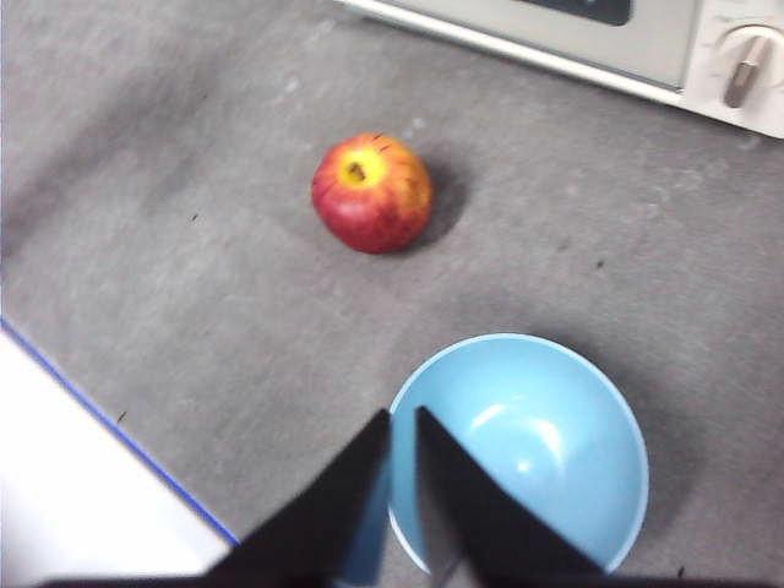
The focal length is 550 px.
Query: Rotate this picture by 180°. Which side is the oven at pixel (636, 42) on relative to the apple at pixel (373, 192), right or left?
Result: left
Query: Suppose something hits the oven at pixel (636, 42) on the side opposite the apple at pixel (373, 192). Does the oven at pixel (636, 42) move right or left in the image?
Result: left
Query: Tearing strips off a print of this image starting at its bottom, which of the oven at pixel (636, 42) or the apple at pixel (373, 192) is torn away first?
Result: the apple
